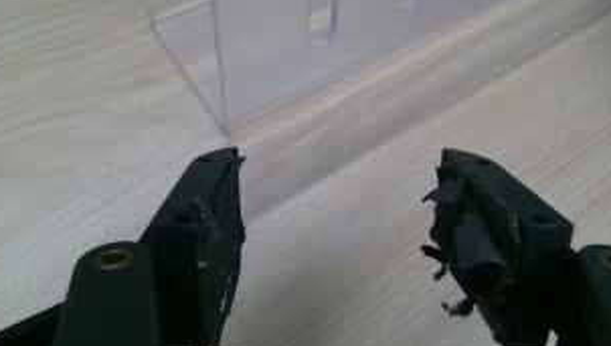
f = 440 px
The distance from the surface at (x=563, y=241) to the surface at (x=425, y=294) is 7.1 cm.
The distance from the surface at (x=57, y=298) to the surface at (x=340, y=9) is 12.0 cm.
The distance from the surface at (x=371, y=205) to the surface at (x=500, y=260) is 7.4 cm.
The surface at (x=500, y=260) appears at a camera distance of 7.6 cm.
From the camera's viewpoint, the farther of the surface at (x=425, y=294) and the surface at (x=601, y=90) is the surface at (x=601, y=90).
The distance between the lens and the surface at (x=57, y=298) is 12.7 cm.
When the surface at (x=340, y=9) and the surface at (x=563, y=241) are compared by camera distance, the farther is the surface at (x=340, y=9).
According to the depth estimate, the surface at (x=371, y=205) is 15.0 cm from the camera.
